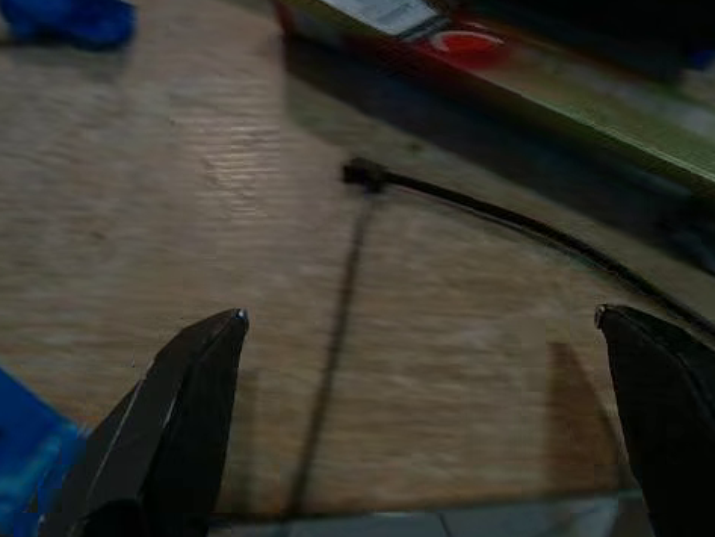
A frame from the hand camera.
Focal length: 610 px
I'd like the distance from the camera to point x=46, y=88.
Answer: 16.5 centimetres.
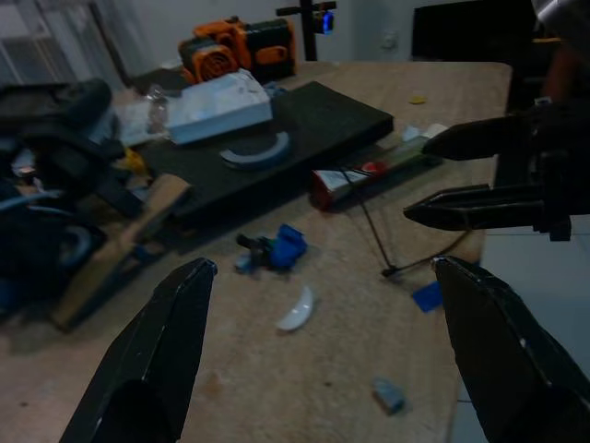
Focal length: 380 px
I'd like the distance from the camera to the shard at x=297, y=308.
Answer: 25.9 centimetres.
